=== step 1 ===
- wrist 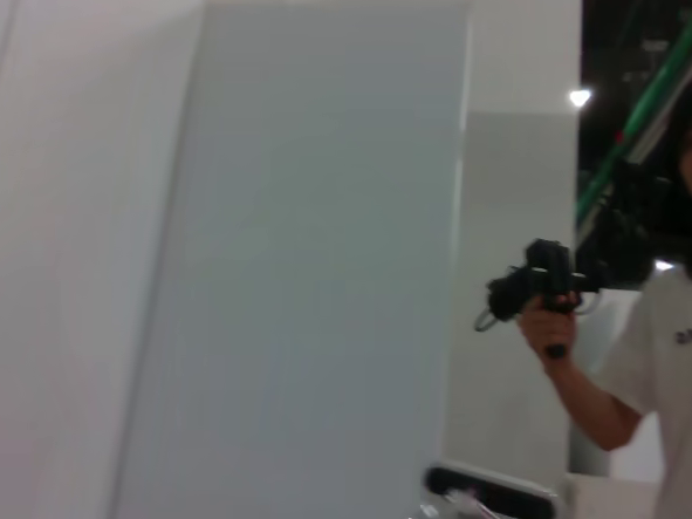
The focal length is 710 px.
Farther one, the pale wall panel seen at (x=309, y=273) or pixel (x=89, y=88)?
pale wall panel seen at (x=309, y=273)

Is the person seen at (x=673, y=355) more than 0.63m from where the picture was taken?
Yep.

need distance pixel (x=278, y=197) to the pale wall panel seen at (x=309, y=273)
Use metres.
0.116

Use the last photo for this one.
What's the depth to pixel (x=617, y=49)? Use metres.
4.421

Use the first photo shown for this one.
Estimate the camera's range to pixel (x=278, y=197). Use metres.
0.958

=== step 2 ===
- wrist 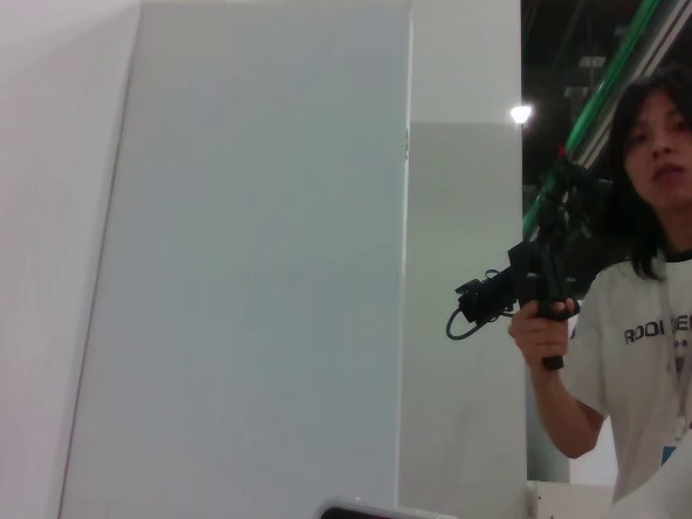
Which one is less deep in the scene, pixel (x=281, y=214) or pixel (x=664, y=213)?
pixel (x=281, y=214)

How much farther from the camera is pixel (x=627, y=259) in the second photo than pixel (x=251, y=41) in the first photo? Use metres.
0.156

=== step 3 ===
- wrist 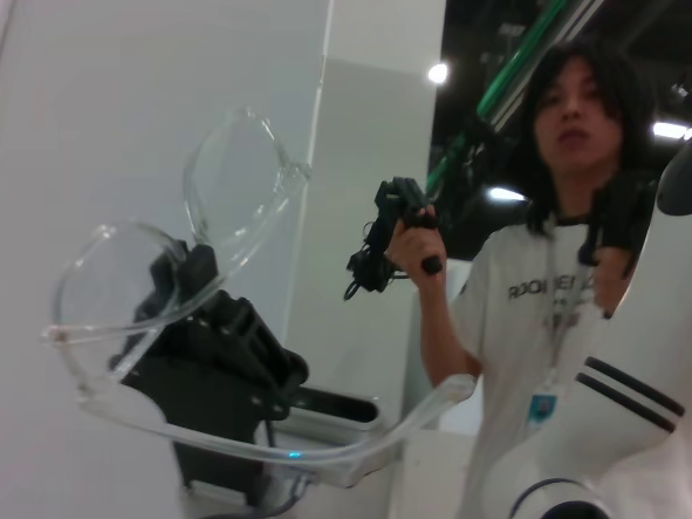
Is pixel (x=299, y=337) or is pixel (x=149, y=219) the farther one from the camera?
pixel (x=299, y=337)

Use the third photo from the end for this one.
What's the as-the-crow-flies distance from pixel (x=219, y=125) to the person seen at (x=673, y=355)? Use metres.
0.772

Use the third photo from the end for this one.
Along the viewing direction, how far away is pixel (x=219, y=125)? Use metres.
0.995

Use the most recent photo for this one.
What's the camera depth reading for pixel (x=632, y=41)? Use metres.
4.241

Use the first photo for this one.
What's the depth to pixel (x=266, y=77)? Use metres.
1.004

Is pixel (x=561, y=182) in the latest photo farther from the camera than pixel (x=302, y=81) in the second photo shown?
Yep.

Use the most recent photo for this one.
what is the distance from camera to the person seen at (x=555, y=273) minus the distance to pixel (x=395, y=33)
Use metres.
-0.953

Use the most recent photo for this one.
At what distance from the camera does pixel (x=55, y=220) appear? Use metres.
0.831

